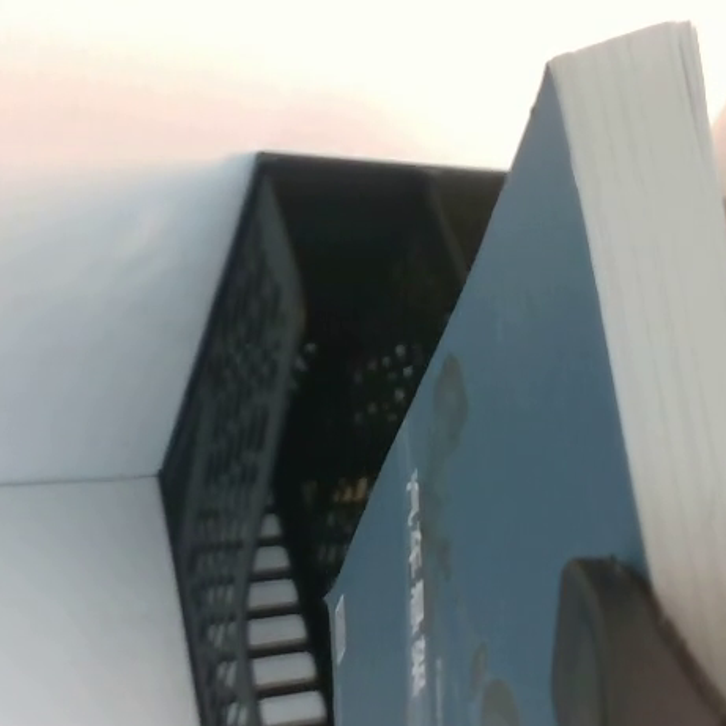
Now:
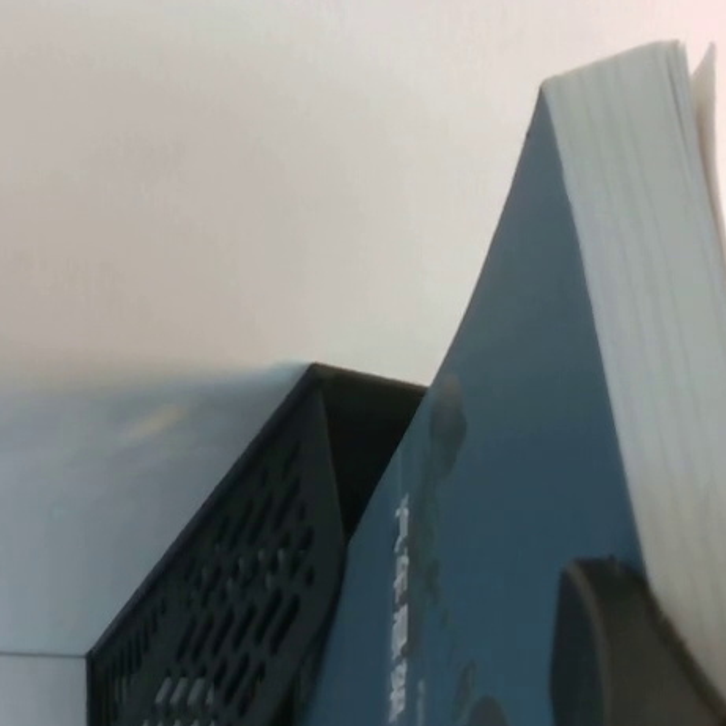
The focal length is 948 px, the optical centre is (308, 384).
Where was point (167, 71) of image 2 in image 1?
out of view
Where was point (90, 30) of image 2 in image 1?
out of view
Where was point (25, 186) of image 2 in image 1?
[2, 32]
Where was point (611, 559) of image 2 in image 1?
on the gripper
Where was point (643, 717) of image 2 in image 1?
on the gripper
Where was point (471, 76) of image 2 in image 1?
out of view
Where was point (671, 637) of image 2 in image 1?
on the gripper
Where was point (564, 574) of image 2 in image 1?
on the gripper
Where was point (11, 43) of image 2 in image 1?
out of view
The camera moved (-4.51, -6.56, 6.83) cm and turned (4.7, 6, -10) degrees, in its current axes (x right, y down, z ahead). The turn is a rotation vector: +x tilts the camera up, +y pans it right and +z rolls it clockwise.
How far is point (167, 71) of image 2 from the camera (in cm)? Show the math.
In image 1: out of view, so can't triangulate
Estimated depth ≈ 27.9 cm
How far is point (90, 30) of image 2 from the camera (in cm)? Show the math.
In image 1: out of view, so can't triangulate
Estimated depth ≈ 26.5 cm
